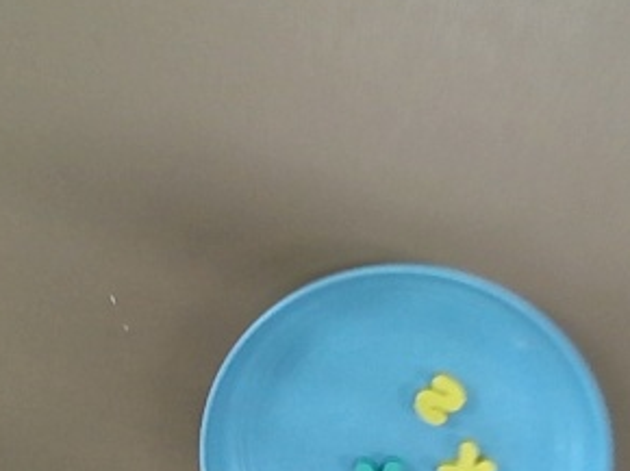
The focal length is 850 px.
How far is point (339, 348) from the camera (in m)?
0.415
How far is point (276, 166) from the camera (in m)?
0.405
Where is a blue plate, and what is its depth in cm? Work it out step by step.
Location: (311, 402)
Opposite edges: (200, 455), (611, 455)
Span in pixels = 611 - 200 = 411 px
Actual span: about 19.8 cm
Distance from the camera = focal length * actual span / span in pixels = 850 * 19.8 / 411 = 40.9 cm
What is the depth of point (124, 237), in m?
0.417
